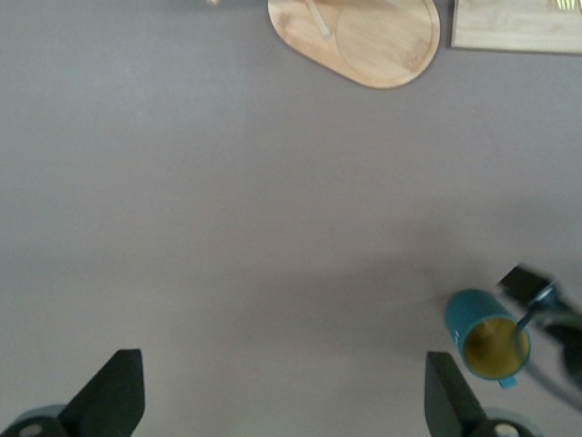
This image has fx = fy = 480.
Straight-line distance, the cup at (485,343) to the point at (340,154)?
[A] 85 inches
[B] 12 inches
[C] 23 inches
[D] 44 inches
[B]
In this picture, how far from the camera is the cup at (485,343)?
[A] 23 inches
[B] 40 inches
[A]
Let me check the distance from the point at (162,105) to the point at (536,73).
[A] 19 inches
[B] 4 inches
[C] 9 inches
[A]
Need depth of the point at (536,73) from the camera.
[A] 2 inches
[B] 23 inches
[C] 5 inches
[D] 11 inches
[B]
